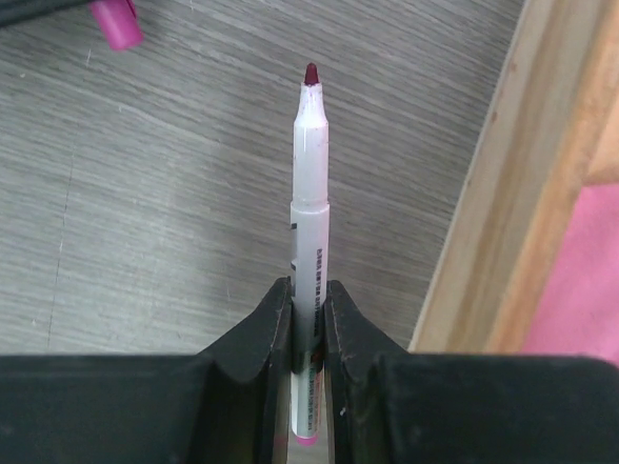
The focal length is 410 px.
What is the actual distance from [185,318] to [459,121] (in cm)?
15.0

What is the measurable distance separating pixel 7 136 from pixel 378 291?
162mm

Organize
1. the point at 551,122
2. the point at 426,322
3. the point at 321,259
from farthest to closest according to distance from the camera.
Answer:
the point at 426,322
the point at 551,122
the point at 321,259

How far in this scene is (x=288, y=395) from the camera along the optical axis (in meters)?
0.107

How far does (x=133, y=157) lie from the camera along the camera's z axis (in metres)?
0.162

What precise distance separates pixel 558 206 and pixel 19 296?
0.682 ft

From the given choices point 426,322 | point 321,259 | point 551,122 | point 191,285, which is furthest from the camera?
point 426,322

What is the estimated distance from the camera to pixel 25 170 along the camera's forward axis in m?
0.155

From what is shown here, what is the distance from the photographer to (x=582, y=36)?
0.148 meters

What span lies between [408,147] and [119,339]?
0.493ft

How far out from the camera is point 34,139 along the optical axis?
0.153 m

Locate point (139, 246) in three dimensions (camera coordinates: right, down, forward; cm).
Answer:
(-6.9, 0.6, 16.8)

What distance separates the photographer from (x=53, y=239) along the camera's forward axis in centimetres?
16.1

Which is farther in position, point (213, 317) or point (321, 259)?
point (213, 317)

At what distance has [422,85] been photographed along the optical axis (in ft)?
0.593

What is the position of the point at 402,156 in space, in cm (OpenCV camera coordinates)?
(4.2, -3.4, 18.5)

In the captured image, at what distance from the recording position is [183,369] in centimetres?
3.5

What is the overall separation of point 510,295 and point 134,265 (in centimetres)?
14.8

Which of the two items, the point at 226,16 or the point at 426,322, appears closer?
the point at 226,16

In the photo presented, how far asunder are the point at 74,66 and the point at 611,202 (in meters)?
0.227

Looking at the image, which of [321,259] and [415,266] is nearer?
[321,259]

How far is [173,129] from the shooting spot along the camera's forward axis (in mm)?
163

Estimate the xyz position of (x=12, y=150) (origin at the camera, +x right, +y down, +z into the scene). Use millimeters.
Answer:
(-110, -30, 153)
